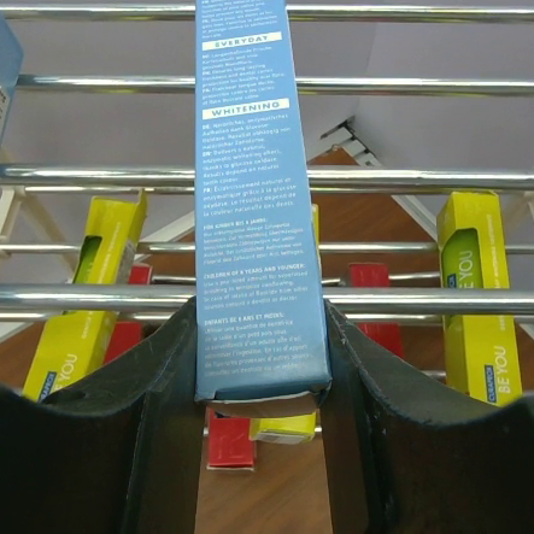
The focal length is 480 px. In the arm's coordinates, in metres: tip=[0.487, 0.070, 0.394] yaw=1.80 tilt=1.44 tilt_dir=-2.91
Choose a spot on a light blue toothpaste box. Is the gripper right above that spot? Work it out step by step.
Light blue toothpaste box: at (262, 358)
Spot straight below the gripper: (263, 309)
Error right in the image ≈ 0.001 m
Error up in the image ≈ -0.025 m
Image right, in the arm's axes = (cos(yaw), sin(yaw)) = (cos(1.80), sin(1.80)) = (-0.227, 0.974)
Image up, in the arm's axes = (-sin(yaw), cos(yaw)) = (-0.974, -0.227)
Move = error right × image right + error up × image up = 0.001 × (-0.227, 0.974) + (-0.025) × (-0.974, -0.227) = (0.024, 0.007) m
New position = tip + move = (0.487, 0.070) + (0.024, 0.007) = (0.511, 0.077) m
Distance to move = √(0.024² + 0.007²) = 0.025 m
Lined up (within 0.02 m)? 0.025 ≥ 0.02, so no
